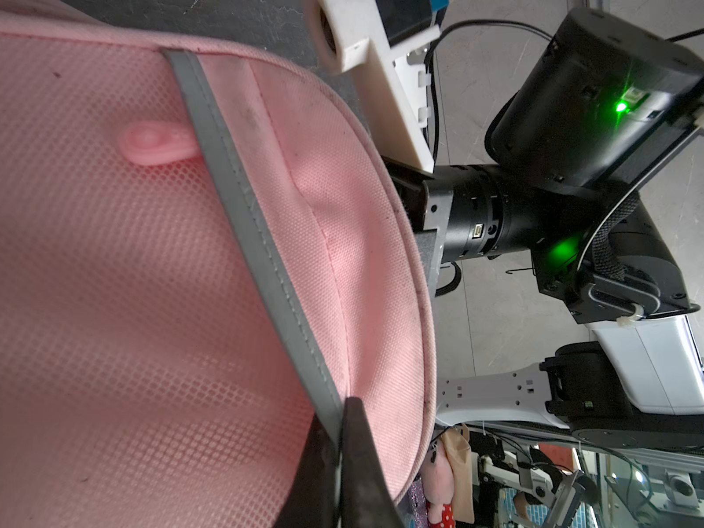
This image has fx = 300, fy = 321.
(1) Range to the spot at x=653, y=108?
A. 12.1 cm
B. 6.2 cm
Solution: A
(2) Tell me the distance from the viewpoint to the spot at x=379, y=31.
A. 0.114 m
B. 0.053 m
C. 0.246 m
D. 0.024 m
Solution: A
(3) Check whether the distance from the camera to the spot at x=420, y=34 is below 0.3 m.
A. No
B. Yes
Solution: B
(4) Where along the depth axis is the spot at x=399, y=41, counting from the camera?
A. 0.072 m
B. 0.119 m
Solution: B
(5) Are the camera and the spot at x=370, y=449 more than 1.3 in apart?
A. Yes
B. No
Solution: A
